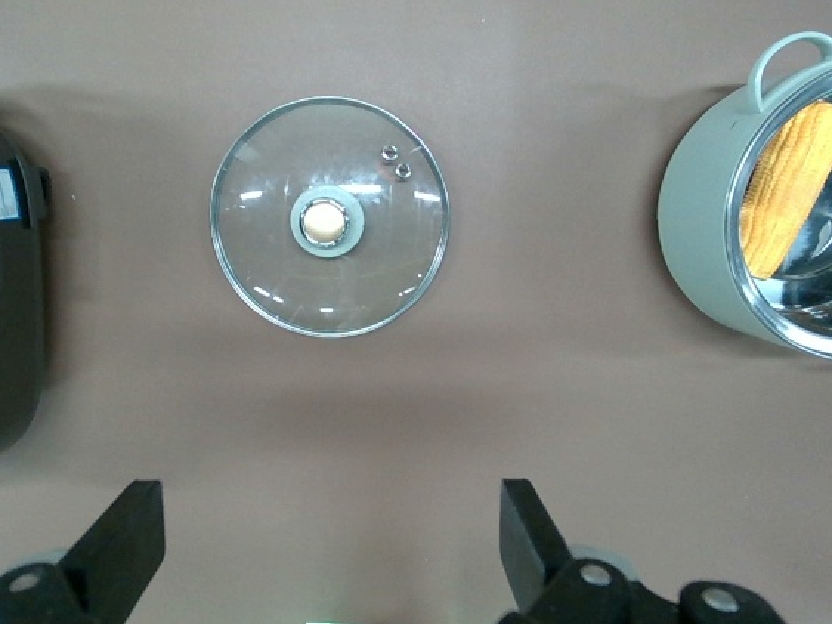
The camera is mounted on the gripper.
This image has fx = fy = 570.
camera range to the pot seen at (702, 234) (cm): 48
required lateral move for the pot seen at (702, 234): right
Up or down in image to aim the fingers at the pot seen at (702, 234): up
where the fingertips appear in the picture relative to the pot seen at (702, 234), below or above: below
